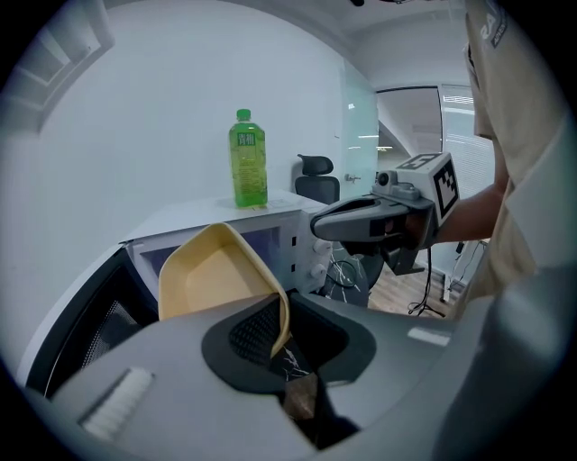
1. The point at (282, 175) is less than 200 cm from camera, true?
yes
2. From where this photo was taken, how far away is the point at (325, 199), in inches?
It's roughly 41.5 in from the lens.
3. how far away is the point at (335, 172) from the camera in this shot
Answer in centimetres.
About 127.9 cm.
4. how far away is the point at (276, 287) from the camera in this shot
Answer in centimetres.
About 10.6 cm from the camera.
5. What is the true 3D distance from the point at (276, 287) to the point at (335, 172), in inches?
55.8 in
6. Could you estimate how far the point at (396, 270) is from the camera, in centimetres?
The point at (396, 270) sits about 15.1 cm away.
